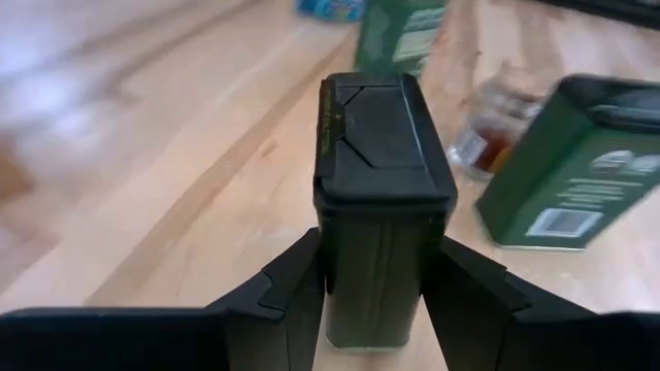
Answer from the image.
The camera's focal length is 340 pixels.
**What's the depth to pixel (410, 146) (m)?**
About 0.078 m.

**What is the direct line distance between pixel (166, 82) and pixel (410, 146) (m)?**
About 0.204 m.

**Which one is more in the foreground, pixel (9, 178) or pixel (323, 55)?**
Pixel (9, 178).

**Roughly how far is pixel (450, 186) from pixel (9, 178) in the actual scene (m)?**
About 0.188 m.

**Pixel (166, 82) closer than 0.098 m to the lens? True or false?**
False.

